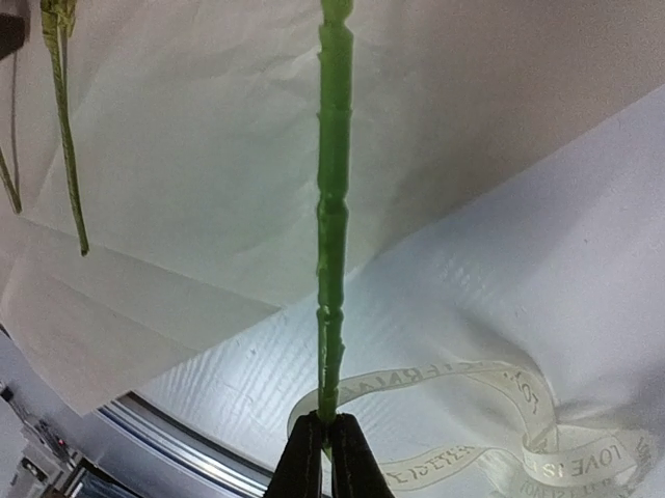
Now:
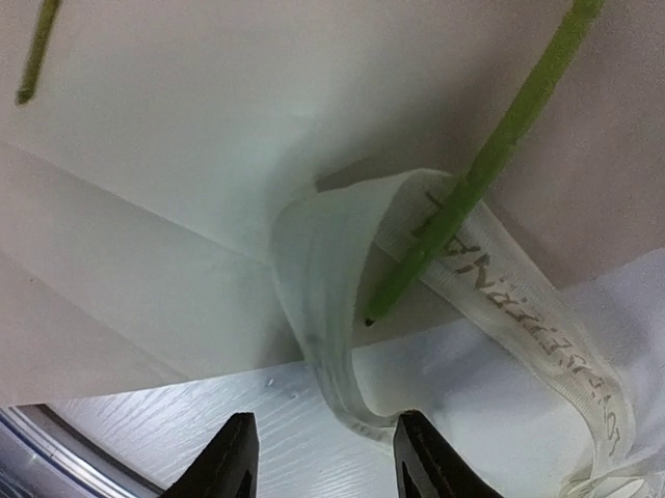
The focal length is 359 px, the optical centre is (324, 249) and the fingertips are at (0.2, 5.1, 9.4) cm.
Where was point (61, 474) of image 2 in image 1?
[175, 463]
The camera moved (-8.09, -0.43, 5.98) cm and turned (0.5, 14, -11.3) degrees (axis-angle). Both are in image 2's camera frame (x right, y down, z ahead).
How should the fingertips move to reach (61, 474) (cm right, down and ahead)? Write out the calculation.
In image 1: (175, 463)
Lens distortion: too large to triangulate
Depth by eye ≈ 19.2 cm
Right of the camera ≈ -21.0 cm
Down from the camera ≈ 18.0 cm
From the fingertips = (right, down, depth) - fingertips = (-21.0, 18.0, 19.2) - (0.2, 5.1, 9.4) = (-21.2, 12.9, 9.8) cm
Is that point where the fingertips would close? no
